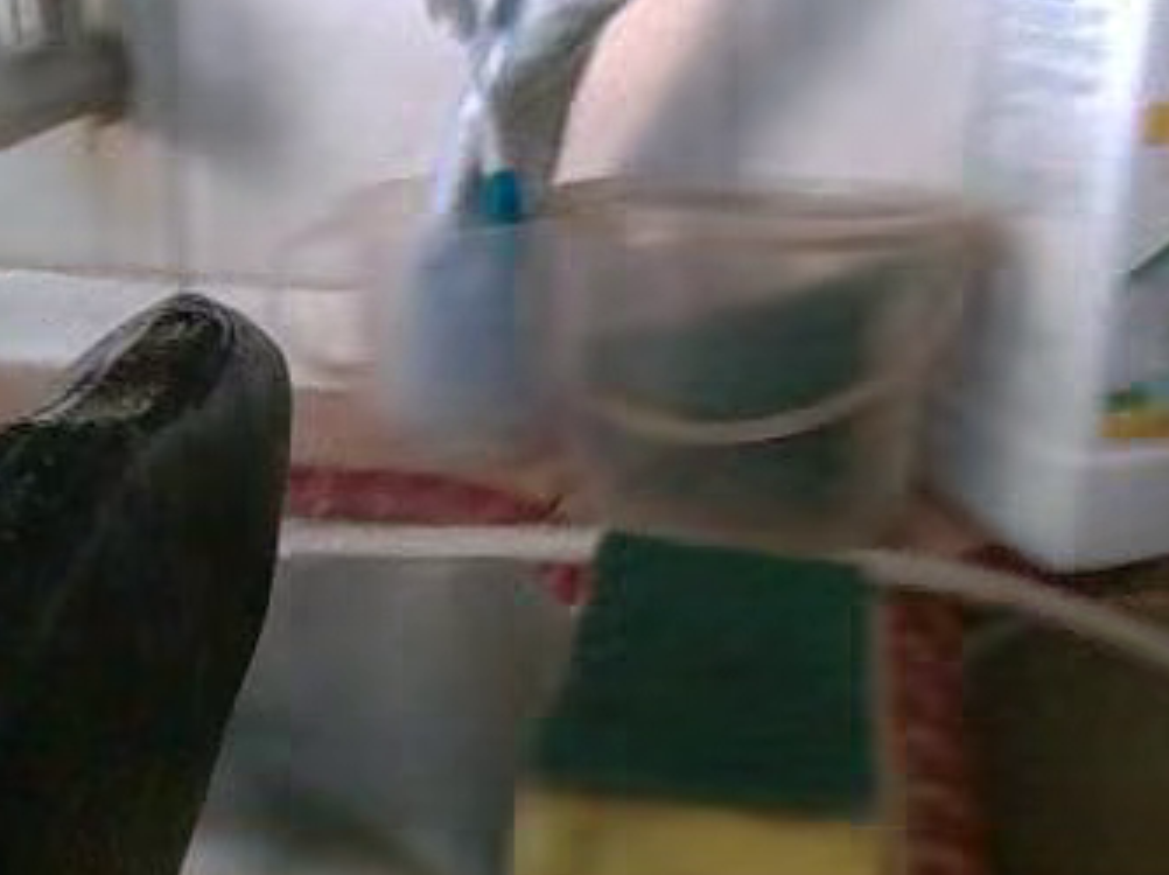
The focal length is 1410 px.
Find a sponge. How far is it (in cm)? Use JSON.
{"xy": [701, 782], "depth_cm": 26.0}
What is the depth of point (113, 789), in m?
0.070
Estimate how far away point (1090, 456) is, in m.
0.366
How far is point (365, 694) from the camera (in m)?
0.422
